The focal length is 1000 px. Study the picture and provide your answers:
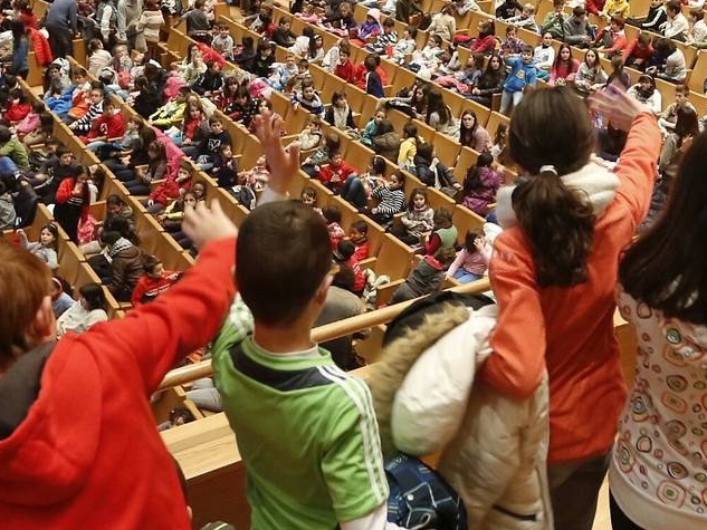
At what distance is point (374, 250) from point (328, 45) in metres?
4.04

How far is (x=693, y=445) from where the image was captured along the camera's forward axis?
1.50 metres

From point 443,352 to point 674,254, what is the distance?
350mm

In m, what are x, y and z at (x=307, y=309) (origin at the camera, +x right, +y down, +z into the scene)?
(-0.06, 0.06, 1.33)

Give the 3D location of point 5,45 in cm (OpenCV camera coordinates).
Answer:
(-365, -232, 1071)

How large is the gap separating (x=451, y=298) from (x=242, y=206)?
539cm

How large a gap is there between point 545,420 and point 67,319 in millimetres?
4347

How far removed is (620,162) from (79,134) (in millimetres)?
7828

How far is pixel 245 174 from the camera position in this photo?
7941 mm

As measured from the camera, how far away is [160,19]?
35.8ft

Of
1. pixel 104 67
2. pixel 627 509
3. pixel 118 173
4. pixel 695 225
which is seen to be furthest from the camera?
pixel 104 67

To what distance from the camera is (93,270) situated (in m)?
6.37

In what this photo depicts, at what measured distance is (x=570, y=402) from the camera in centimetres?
163

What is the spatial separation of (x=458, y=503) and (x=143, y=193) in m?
6.73

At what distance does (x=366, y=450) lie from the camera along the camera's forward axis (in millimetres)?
1324

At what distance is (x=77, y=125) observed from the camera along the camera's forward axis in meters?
9.06

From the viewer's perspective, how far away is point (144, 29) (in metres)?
10.9

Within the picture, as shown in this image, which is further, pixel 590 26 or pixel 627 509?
pixel 590 26

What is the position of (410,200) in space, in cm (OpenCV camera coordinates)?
(40, -46, 700)

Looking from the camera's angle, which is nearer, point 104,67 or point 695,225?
point 695,225

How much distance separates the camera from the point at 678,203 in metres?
1.36

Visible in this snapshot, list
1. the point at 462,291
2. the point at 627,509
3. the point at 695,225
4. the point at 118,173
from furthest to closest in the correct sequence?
1. the point at 118,173
2. the point at 462,291
3. the point at 627,509
4. the point at 695,225

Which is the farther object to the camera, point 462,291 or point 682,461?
point 462,291
